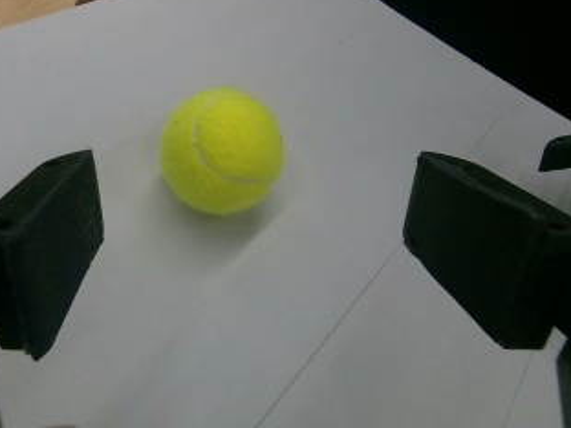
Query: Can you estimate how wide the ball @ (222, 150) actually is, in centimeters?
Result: About 6.3 cm.
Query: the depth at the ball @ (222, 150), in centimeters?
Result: It's roughly 18.7 cm from the lens.
